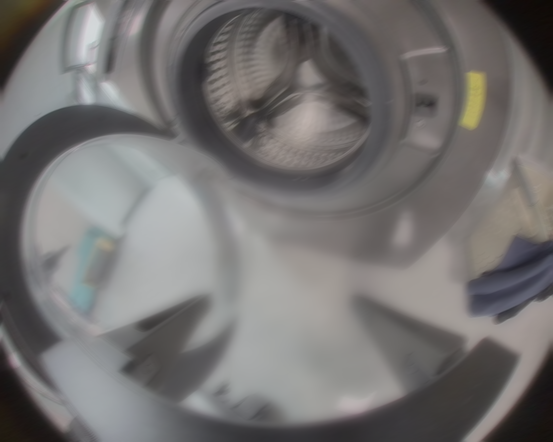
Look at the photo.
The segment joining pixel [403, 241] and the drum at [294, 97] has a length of 47.4 cm.
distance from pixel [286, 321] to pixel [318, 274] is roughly 19.5 cm
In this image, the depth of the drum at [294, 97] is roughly 36.8 cm.
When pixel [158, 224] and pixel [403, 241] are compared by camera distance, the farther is pixel [158, 224].
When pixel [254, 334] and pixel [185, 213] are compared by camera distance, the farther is pixel [185, 213].
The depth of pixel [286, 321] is 44.6 cm.
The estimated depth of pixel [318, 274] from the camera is 49.4 cm.
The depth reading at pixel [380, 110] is 10.6 cm.
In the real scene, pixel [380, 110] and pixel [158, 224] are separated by 173.8 cm, point to point.
